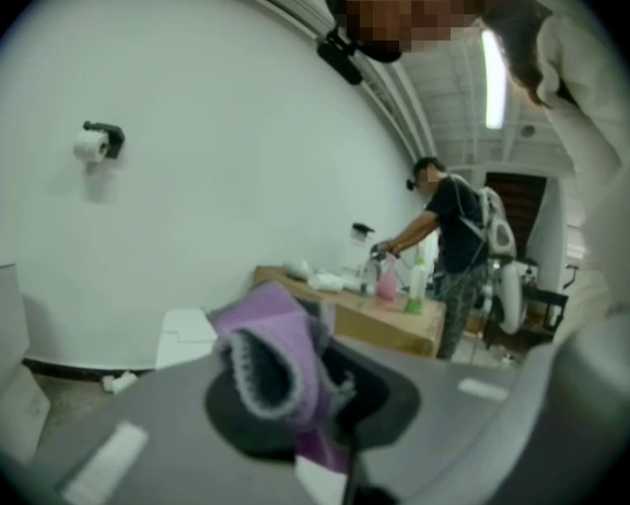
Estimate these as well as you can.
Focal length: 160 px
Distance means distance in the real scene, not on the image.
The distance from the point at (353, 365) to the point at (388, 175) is two hundred twenty-seven centimetres.
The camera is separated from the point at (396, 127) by one hundred sixty-seven centimetres.
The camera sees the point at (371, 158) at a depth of one hundred fifty-four centimetres.
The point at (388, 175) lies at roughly one hundred eighty-nine centimetres from the camera.
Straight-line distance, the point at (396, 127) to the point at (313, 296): two hundred thirty-one centimetres.
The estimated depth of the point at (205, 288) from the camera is sixty-six centimetres.
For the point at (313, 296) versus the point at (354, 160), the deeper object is the point at (354, 160).
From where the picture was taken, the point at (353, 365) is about seven centimetres away.
